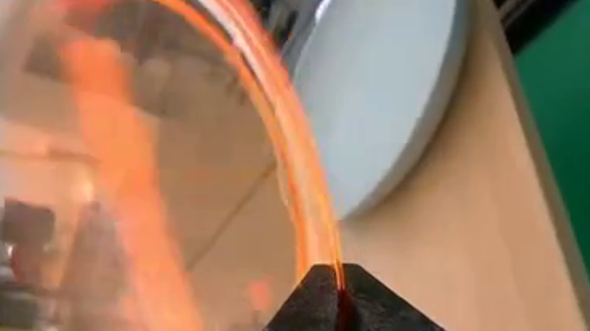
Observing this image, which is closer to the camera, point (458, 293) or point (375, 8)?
point (458, 293)

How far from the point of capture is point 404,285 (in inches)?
9.76

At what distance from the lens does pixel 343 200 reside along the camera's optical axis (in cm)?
31.9

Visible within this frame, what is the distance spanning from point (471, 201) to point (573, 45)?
0.238 m

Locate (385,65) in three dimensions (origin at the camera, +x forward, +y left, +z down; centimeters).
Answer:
(33.4, -5.7, -6.3)

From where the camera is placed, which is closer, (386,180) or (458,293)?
(458,293)

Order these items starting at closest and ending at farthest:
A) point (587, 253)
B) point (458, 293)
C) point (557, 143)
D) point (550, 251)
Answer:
1. point (550, 251)
2. point (458, 293)
3. point (587, 253)
4. point (557, 143)

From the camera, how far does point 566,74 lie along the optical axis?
0.392m

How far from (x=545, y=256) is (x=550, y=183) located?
0.103ft

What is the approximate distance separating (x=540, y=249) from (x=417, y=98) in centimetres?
11.6

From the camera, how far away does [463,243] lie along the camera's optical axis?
0.222 m

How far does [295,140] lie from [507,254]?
124mm

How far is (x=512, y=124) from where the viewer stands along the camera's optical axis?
8.58 inches

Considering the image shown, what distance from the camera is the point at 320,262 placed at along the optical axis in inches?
4.46

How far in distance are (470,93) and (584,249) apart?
162mm

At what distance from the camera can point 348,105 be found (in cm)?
36.4

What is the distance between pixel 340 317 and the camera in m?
0.083

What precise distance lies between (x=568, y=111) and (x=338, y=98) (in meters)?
0.167

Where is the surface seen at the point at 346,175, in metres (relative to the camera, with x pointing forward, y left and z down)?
(0.331, -0.032, 0.007)

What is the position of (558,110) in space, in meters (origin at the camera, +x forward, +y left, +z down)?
(0.388, -0.195, -0.041)

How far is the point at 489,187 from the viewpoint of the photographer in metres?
0.219

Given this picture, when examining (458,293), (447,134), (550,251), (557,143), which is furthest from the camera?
(557,143)

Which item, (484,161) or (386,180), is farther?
(386,180)
